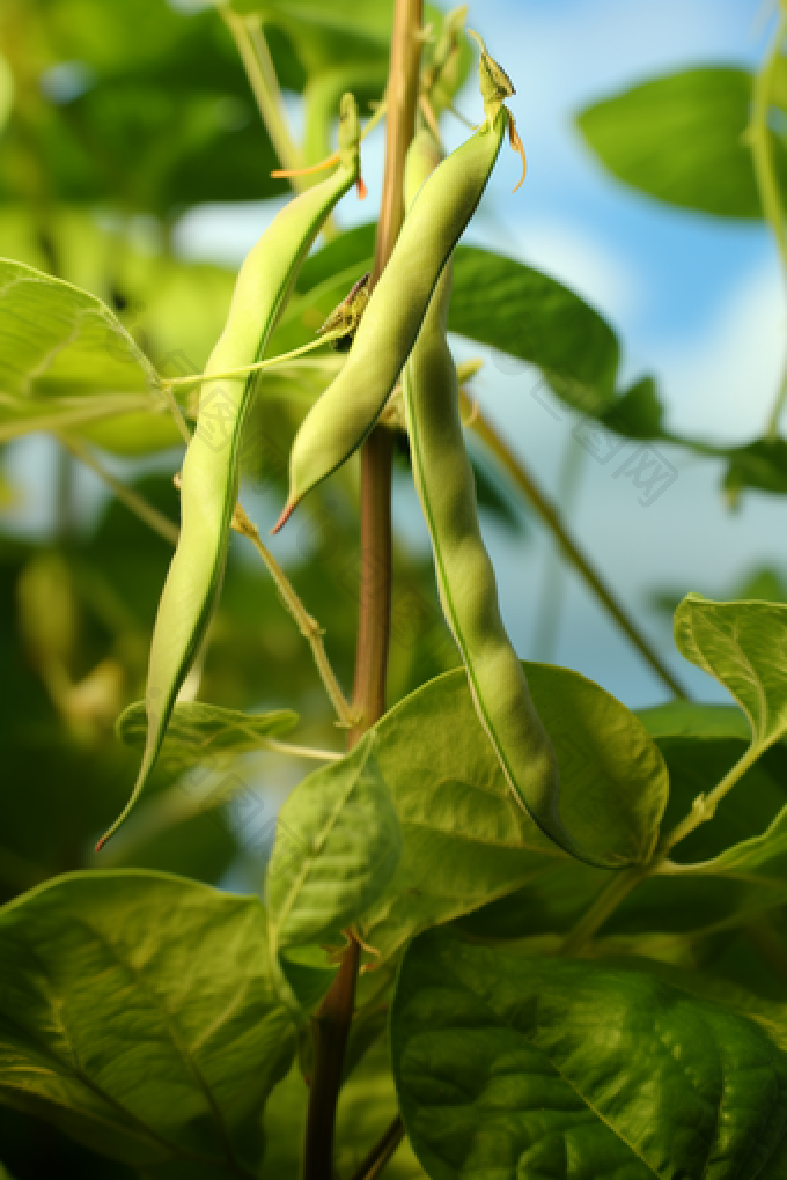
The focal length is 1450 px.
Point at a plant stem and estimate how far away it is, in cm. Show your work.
Location: (373, 581)
Endpoints: (359, 739), (380, 429)
Apparent size = √((380 - 359)² + (739 - 429)²) = 311 px
True size ≈ 5.3 cm
Depth = focal length · true size / apparent size = 1450 · 5.3 / 311 = 24.7 cm
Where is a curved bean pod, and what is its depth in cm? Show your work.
Location: (223, 443)
Endpoints: (98, 845), (348, 96)
Apparent size = √((348 - 98)² + (845 - 96)²) = 790 px
True size ≈ 12.2 cm
Depth = focal length · true size / apparent size = 1450 · 12.2 / 790 = 22.4 cm
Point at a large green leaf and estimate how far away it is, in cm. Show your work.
Location: (484, 810)
Endpoints: (362, 922), (649, 739)
Apparent size = √((649 - 362)² + (922 - 739)²) = 340 px
True size ≈ 5.7 cm
Depth = focal length · true size / apparent size = 1450 · 5.7 / 340 = 24.3 cm
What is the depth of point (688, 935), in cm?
28.2
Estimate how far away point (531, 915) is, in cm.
27.0
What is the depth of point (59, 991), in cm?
23.4
